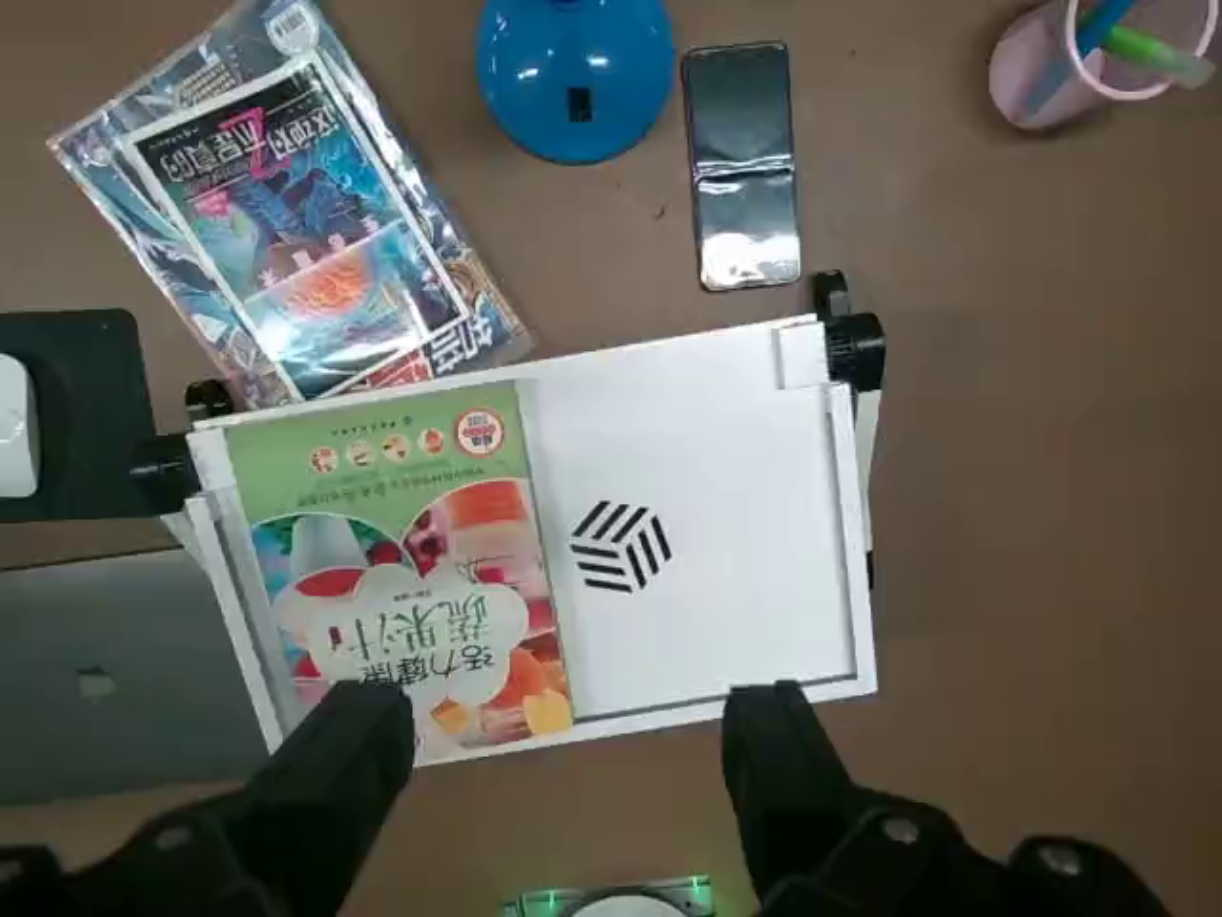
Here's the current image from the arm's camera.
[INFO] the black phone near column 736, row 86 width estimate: 7 centimeters.
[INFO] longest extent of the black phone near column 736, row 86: 17 centimeters.
